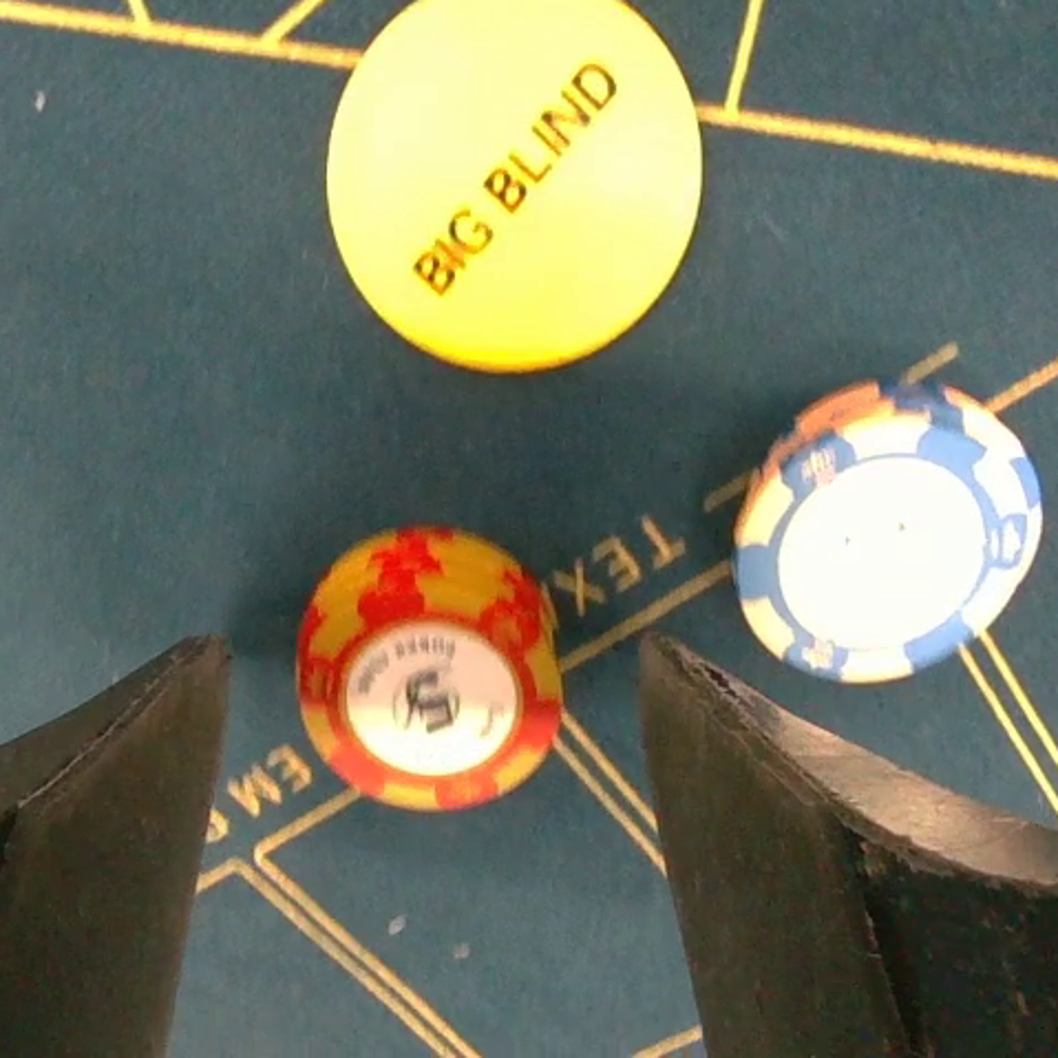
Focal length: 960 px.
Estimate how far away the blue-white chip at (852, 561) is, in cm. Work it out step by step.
Actual size ≈ 4.3 cm
Edge pixels: (753, 630), (1022, 444)
Size in pixels = √((1022 - 753)² + (630 - 444)²) = 327 px
Distance from the camera = focal length × actual size / size in pixels = 960 × 4.3 / 327 = 12.6 cm
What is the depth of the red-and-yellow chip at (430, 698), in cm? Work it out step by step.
Actual size ≈ 4.5 cm
Edge pixels: (412, 529), (443, 808)
Size in pixels = √((443 - 412)² + (808 - 529)²) = 281 px
Distance from the camera = focal length × actual size / size in pixels = 960 × 4.5 / 281 = 15.4 cm
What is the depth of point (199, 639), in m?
0.144
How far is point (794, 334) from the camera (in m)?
0.133
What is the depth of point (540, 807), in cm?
17.0
